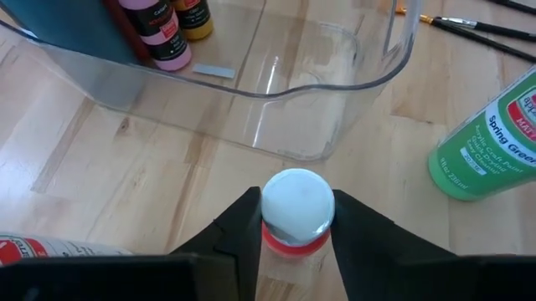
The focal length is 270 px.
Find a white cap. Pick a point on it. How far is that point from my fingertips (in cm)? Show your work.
Where the fingertips would meet: at (295, 200), depth ≈ 11.0 cm
White cap: at (298, 199), depth ≈ 9.5 cm
Ahead = object depth − fingertip depth = 9.5 − 11.0 = -1.5 cm
Right of the fingertips ≈ 0.0 cm
Down from the fingertips ≈ -0.3 cm
Total distance = √(ahead² + right² + down²) = √((-1.5)² + 0.0² + (-0.3)²) = 1.5 cm
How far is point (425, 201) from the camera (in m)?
0.194
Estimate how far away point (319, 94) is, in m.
0.126
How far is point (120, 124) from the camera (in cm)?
22.7
